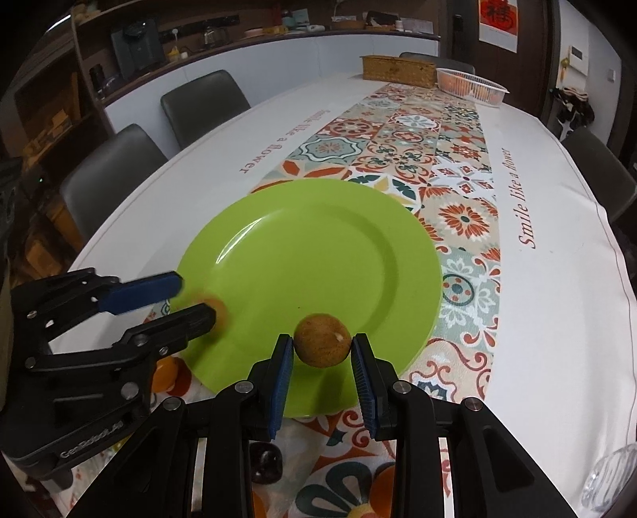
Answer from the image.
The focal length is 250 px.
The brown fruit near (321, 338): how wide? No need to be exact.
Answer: 3 cm
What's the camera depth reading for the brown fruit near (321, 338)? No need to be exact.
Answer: 11 cm
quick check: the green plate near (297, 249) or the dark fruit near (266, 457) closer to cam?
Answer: The dark fruit
